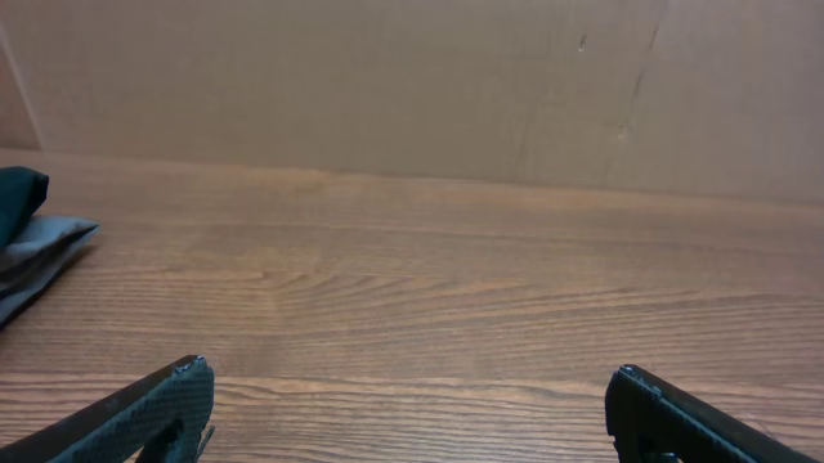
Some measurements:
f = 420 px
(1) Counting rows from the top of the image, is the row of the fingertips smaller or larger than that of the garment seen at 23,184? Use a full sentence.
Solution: The row number is larger for the fingertips.
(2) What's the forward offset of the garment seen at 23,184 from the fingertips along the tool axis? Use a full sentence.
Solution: Along the gripper's pointing direction, the garment seen at 23,184 lies ahead of the fingertips by 229 mm.
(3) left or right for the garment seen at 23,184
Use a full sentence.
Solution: To grasp the garment seen at 23,184, the jaws have to slide left.
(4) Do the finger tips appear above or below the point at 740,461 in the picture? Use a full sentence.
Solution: In the picture, the finger tips are above the point at 740,461.
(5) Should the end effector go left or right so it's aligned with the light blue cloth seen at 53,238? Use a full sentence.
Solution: The side of the gripper that the light blue cloth seen at 53,238 is on is the left.
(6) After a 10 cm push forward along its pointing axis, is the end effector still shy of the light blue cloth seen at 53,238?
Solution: yep
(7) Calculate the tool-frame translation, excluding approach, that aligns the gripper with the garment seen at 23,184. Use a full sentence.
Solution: To center the garment seen at 23,184 on the tool axis, the gripper moves 298 mm left and 34 mm down.
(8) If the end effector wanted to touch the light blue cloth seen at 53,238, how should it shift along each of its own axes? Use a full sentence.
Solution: In the end effector's own frame, reaching the light blue cloth seen at 53,238 takes a move of 286 mm left, 77 mm down and 222 mm forward.
